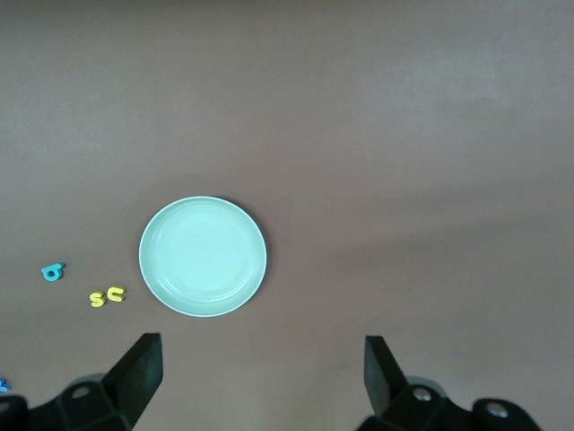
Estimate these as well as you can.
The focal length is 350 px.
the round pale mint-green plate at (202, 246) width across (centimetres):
19.7
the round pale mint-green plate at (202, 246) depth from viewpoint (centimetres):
56.4
